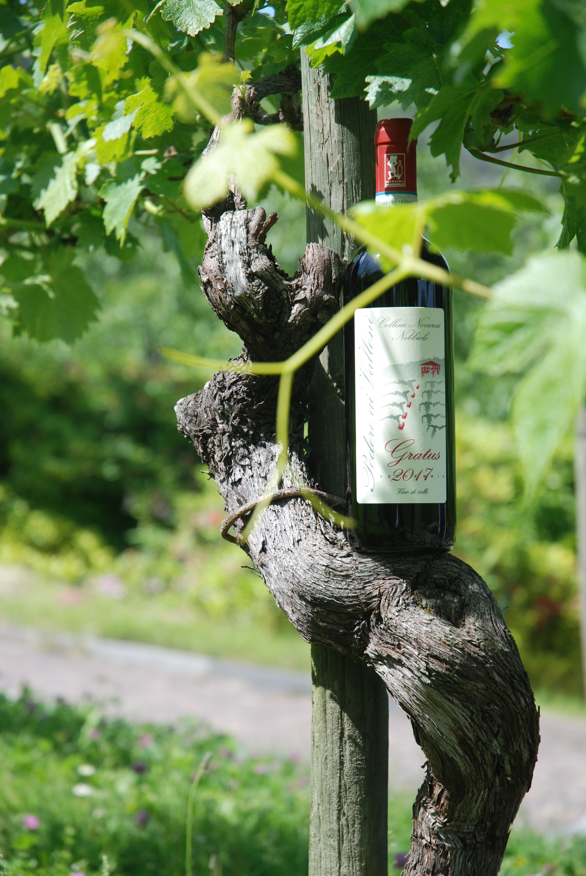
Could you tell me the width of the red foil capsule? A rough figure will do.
1 in
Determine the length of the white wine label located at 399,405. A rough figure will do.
5 in
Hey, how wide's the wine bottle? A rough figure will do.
3 in
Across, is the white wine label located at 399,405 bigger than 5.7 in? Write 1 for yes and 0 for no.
0
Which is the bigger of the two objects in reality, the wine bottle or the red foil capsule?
the wine bottle
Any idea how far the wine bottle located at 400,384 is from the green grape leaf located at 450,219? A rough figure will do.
8 in
